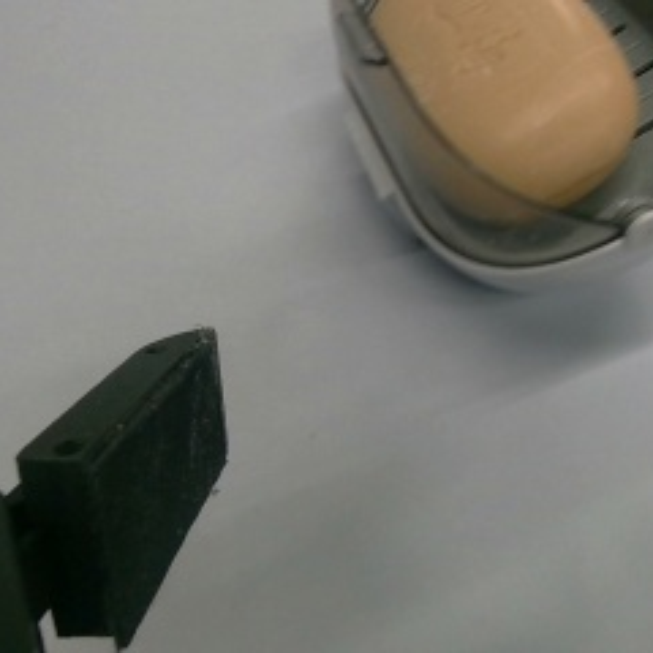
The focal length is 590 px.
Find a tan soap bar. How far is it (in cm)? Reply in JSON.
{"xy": [510, 66], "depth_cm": 14.7}
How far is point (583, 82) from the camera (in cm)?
14.2
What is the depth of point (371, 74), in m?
0.166
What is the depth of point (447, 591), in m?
0.126
